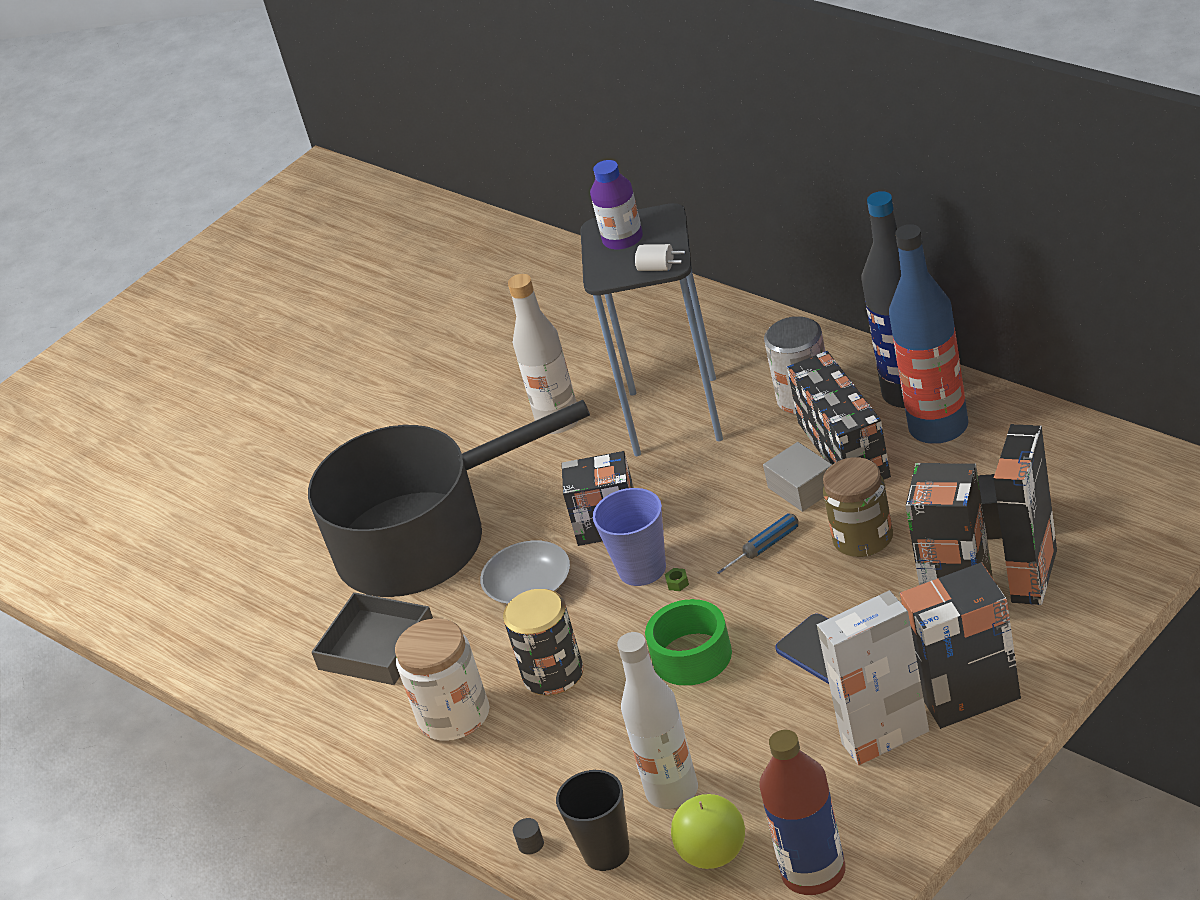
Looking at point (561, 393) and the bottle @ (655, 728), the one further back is point (561, 393).
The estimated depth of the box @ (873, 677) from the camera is 276 cm.
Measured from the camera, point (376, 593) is 320 cm away.
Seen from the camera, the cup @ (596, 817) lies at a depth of 272 cm.
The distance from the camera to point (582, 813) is 280 cm.
